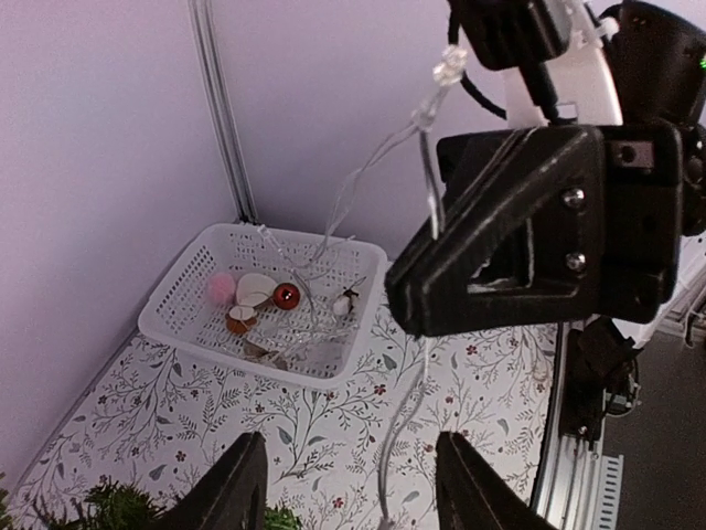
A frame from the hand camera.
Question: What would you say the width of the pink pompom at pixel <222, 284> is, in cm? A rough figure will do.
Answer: About 5 cm.

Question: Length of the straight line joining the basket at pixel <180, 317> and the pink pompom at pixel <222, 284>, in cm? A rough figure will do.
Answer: About 10 cm.

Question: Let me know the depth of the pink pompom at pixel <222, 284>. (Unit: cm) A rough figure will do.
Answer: About 65 cm.

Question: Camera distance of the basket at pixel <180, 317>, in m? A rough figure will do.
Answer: About 0.59 m.

